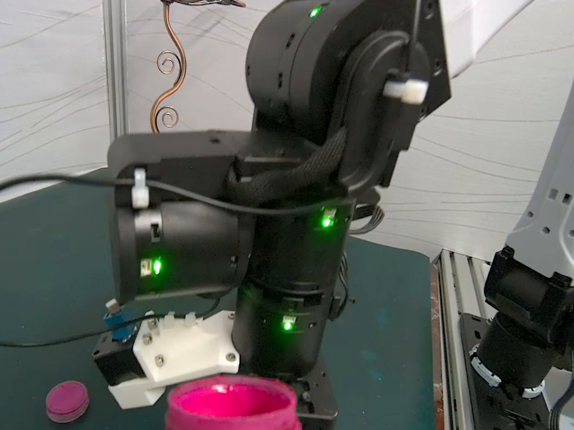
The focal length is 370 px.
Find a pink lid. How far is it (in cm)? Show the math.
Location: (67, 397)
Endpoints: (63, 382), (70, 421)
Apparent size = √((70 − 63)² + (421 − 382)²) = 40 px
Actual size ≈ 3.3 cm
Distance = focal length × actual size / apparent size = 370 × 3.3 / 40 = 30.5 cm
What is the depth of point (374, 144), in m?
0.15
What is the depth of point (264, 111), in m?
0.17
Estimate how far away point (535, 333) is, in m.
0.34
